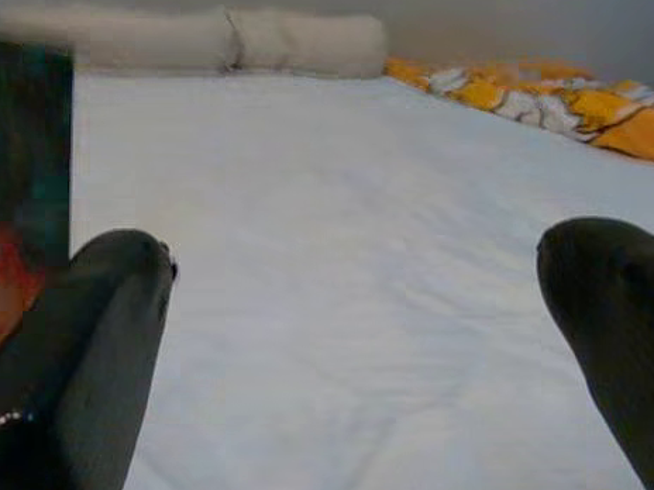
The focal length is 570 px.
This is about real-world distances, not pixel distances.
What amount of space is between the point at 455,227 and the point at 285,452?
33.0cm

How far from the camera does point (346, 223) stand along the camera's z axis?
1.833ft

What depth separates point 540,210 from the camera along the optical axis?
2.091 feet

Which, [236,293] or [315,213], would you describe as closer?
[236,293]

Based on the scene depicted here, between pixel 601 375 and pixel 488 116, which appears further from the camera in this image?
pixel 488 116

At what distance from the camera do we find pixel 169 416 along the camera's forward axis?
0.31m

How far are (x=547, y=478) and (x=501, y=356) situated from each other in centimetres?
8.7

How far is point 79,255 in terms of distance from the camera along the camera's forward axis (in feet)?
0.28

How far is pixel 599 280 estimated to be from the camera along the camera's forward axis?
0.09m

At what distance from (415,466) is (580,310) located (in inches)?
9.44

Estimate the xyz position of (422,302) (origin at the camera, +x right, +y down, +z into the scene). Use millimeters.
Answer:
(72, 43, 437)

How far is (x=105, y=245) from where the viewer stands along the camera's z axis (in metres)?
0.09

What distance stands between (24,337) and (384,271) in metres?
0.42

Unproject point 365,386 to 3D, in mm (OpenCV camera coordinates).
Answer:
(23, 85, 349)

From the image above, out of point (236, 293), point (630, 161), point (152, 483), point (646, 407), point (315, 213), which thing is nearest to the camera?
point (646, 407)

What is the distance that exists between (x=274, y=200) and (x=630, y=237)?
0.52 m

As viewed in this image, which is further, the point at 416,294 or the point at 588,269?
the point at 416,294

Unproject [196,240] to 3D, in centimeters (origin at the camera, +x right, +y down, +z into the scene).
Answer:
(-11.5, -0.4, 49.9)

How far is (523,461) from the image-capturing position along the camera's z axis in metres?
0.32

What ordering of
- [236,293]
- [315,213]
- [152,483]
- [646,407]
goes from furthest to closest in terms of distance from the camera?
[315,213], [236,293], [152,483], [646,407]

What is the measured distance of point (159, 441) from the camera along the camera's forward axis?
0.30 meters

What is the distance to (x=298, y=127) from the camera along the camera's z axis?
868mm

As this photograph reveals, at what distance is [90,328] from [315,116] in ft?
2.93
